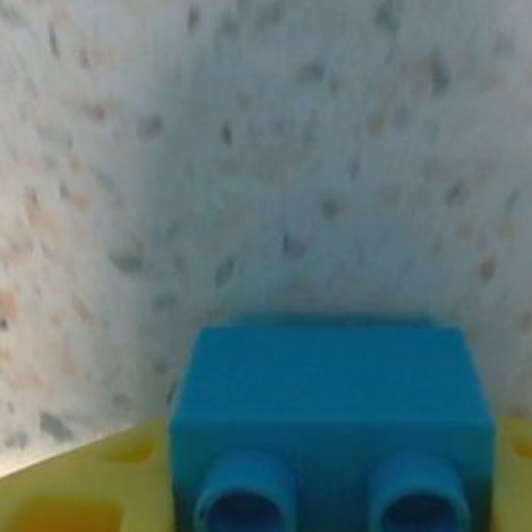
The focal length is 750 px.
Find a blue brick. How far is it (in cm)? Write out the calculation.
Pixel: (333, 446)
Endpoints: (173, 473), (490, 473)
Apparent span = 490 - 173 = 317 px
True span: about 3.0 cm
Distance from the camera = focal length * true span / apparent span = 750 * 3.0 / 317 = 7.1 cm
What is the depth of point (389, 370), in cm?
8.0
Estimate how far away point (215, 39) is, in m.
0.087
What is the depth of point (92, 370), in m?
0.098
